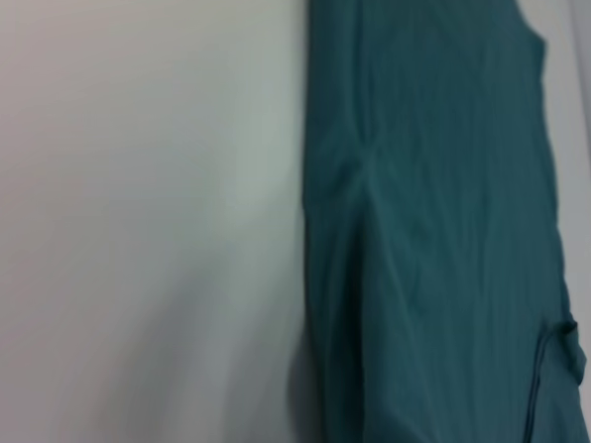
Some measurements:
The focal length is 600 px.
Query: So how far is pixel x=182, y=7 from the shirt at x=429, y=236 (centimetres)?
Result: 20.5 centimetres
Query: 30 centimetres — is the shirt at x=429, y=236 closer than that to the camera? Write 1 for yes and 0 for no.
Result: 0
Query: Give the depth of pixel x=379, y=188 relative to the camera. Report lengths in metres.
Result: 0.310 metres
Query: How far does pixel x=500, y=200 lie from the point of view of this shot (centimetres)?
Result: 49.9 centimetres
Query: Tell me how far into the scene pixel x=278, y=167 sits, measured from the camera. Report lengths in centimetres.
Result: 25.1 centimetres
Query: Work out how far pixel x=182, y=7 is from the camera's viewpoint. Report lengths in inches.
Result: 8.5 inches
